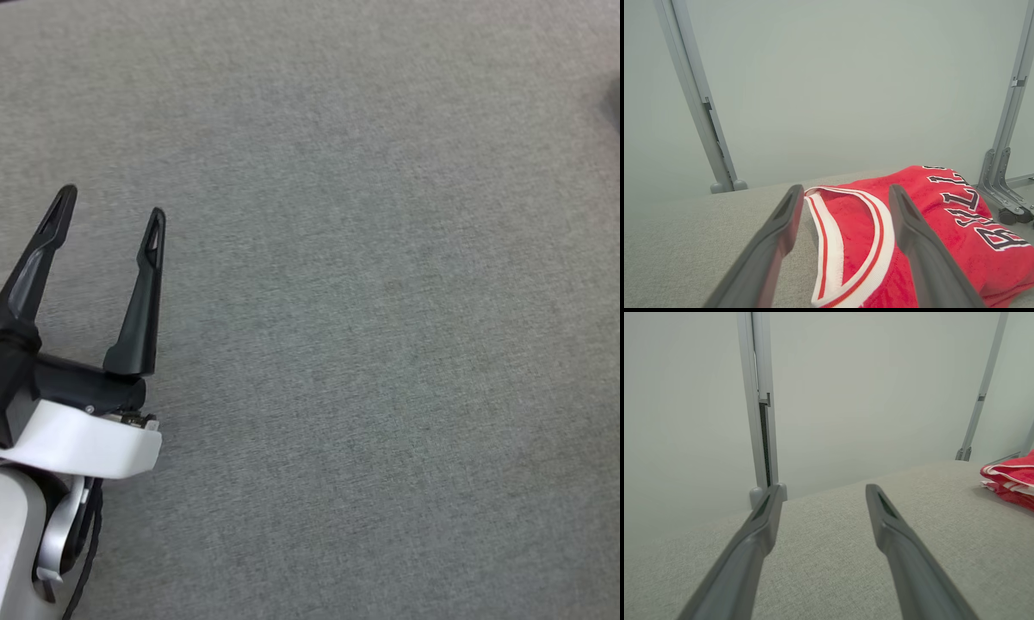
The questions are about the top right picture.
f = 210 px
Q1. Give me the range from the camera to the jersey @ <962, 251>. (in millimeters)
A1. 160

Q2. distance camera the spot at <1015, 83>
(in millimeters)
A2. 745

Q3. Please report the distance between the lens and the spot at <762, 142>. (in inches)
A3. 27.3

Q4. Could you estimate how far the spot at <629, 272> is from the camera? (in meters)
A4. 0.225

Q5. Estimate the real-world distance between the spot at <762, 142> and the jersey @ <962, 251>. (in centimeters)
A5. 63.6

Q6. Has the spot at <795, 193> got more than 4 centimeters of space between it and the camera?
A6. yes

